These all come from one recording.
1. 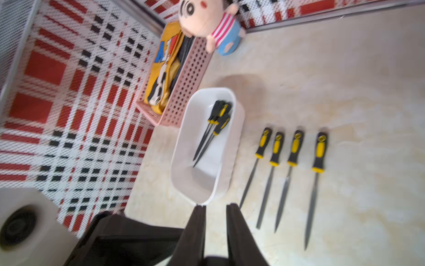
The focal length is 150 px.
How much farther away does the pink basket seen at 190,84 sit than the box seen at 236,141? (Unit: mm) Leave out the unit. 139
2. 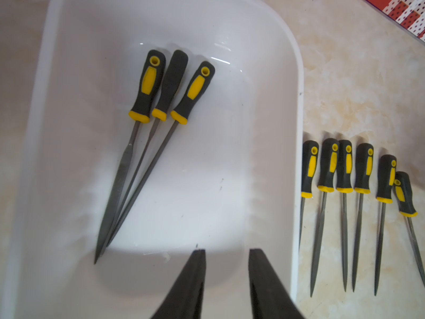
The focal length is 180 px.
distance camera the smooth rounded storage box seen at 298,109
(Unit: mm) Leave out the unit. 135
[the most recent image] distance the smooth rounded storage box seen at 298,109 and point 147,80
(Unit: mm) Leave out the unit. 128
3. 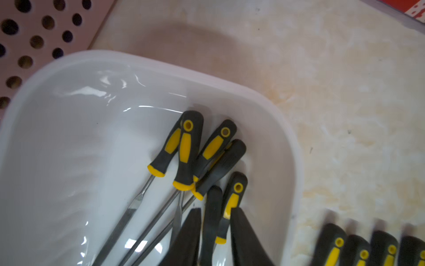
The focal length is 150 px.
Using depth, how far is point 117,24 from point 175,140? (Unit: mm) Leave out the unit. 121
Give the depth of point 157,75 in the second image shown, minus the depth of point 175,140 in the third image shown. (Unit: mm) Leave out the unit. 31
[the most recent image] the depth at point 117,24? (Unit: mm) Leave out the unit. 143
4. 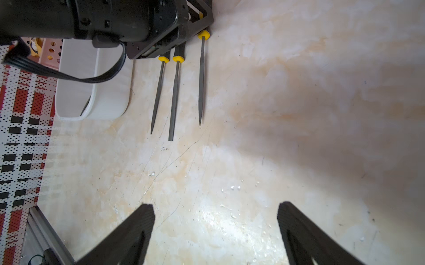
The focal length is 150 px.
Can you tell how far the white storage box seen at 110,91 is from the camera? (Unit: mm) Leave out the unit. 251
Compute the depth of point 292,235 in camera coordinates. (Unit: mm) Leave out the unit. 82
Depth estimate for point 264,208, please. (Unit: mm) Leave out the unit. 158
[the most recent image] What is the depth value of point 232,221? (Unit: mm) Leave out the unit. 173
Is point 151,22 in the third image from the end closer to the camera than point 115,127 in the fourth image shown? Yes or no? Yes.
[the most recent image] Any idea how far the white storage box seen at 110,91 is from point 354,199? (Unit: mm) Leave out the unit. 340
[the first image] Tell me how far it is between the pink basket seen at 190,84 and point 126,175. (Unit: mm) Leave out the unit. 492
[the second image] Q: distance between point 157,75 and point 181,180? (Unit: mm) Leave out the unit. 91
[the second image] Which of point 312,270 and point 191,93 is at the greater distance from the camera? point 312,270
